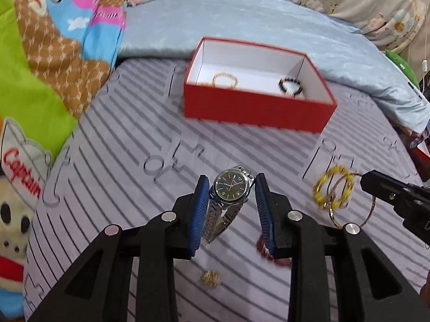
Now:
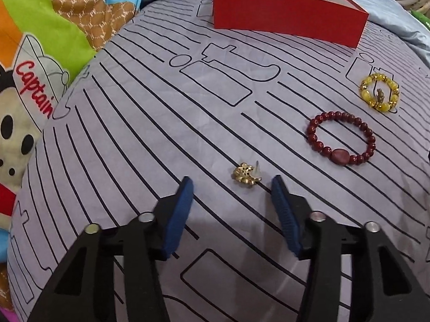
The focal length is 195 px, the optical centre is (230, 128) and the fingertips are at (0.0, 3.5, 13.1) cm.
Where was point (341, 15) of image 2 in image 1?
[309, 108]
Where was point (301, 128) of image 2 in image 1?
[254, 239]
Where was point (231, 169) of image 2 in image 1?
[200, 273]
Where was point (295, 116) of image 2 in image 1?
[250, 231]
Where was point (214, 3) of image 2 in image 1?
[185, 95]
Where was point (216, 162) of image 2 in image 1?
[189, 268]
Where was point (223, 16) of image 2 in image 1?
[193, 106]
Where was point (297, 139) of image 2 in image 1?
[250, 249]
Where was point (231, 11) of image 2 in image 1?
[201, 106]
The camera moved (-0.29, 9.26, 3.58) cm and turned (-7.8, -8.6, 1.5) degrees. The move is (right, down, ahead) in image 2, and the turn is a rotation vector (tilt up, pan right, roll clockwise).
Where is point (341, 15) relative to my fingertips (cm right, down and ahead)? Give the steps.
Same point in image 1: (309, 108)
Lens distortion: too large to triangulate
Estimated depth ≈ 20.7 cm
Right of the camera ≈ 15.5 cm
Down from the camera ≈ -15.9 cm
From the fingertips = (right, down, depth) − fingertips = (15.5, -15.9, 20.7) − (0.0, 3.5, 13.1) = (15.5, -19.4, 7.6) cm
If I closed now, would that point be between the fingertips? no
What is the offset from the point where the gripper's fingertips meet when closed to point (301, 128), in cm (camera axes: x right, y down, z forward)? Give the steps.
Same point in image 1: (254, 239)
Lens distortion: too large to triangulate
Estimated depth ≈ 15.5 cm
Right of the camera ≈ 5.9 cm
Down from the camera ≈ 0.0 cm
From the fingertips = (right, down, depth) − fingertips = (5.9, 0.0, 15.5) − (0.0, 3.5, 13.1) = (5.9, -3.5, 2.4) cm
If I closed now, would that point be between the fingertips? no
